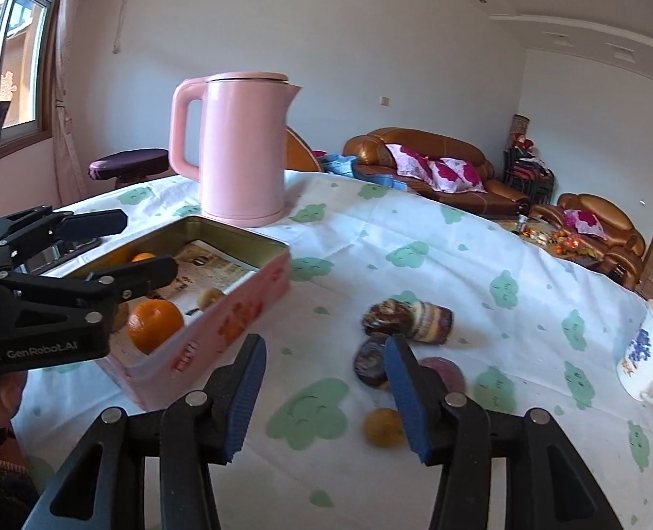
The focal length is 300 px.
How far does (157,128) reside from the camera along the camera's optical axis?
1.929 metres

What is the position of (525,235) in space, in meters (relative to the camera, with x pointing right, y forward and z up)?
(1.242, 1.562, 0.181)

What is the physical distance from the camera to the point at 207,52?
5.857 ft

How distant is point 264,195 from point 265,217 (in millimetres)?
35

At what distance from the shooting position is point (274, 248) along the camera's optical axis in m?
0.305

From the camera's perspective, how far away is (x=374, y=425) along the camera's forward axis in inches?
6.40

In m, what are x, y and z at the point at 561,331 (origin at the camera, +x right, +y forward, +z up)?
(0.302, 0.288, -0.086)

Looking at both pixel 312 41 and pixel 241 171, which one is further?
pixel 312 41

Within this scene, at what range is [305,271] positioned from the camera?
1.107 ft

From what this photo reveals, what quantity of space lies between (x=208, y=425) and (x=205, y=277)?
25.8cm

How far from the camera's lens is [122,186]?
160.7cm

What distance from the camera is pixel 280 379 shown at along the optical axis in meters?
0.206

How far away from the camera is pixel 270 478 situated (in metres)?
0.138

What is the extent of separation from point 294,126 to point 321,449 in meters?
2.644

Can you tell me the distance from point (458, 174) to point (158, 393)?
2.998 meters

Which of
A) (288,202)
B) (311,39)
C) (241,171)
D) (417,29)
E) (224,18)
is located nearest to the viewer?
(241,171)

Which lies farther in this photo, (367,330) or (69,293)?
(367,330)

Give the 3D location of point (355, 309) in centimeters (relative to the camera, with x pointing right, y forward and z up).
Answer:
(2.9, 29.2, -4.4)

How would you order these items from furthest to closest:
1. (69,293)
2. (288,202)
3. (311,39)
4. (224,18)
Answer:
1. (311,39)
2. (224,18)
3. (288,202)
4. (69,293)

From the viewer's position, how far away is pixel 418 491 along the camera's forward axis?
13.6 cm

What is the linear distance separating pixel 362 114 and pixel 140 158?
6.616ft

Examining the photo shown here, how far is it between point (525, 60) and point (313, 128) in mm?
3733

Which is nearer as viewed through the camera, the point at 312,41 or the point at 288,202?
the point at 288,202
